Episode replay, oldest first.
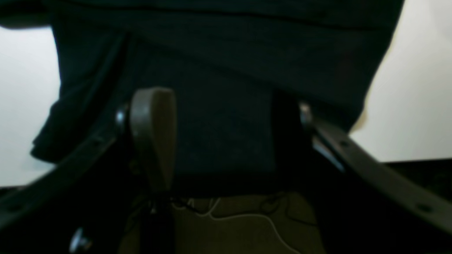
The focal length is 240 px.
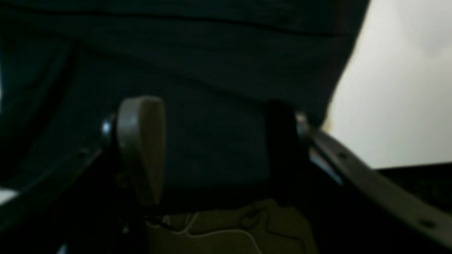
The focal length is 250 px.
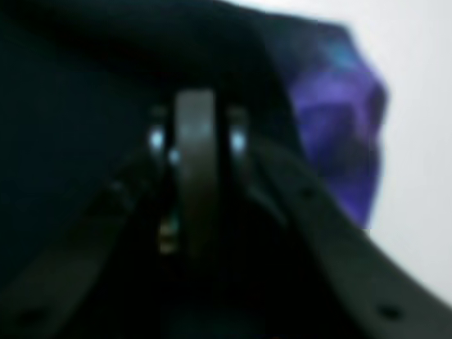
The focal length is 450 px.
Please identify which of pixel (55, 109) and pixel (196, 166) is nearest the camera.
pixel (196, 166)
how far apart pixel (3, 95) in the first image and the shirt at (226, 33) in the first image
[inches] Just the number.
6.4
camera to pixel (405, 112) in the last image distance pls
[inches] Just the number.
6.7
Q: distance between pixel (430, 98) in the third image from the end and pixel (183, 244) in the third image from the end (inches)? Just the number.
34.2
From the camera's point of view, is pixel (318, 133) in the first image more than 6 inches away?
nope
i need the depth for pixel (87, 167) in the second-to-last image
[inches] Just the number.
2.8
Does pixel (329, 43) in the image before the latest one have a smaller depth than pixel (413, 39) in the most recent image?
nope
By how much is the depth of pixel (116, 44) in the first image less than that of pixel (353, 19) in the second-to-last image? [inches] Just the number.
1.7
